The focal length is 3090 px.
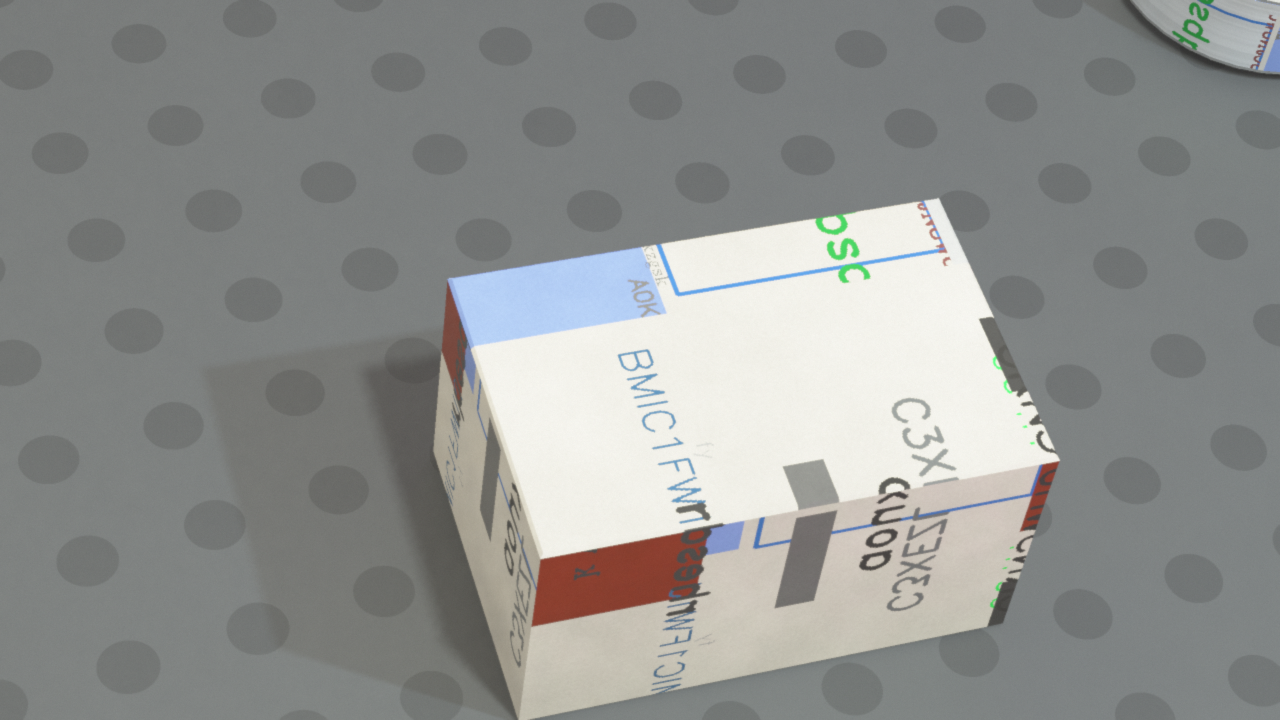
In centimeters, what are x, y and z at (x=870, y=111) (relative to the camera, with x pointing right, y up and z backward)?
(6.3, 6.8, -84.1)

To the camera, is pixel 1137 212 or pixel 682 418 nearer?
pixel 682 418

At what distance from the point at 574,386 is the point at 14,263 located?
0.172m

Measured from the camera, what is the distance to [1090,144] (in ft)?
2.762

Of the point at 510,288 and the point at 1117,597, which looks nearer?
the point at 510,288

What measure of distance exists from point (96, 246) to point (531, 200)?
0.113m

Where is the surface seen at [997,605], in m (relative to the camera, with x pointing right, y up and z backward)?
(0.085, -0.058, -0.732)

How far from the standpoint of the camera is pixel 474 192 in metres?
0.809

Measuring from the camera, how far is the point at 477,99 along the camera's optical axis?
829 mm

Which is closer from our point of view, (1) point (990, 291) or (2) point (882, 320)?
(2) point (882, 320)

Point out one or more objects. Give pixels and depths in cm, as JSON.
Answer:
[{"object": "box", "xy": [734, 454], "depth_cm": 68.0}]

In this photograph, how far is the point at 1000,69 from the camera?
85.6 centimetres

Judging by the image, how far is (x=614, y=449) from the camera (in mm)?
677

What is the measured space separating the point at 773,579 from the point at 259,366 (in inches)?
5.98

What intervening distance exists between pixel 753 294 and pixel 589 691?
9.8 cm

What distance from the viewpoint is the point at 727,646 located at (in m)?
0.710

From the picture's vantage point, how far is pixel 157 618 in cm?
71.8

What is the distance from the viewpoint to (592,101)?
2.733ft
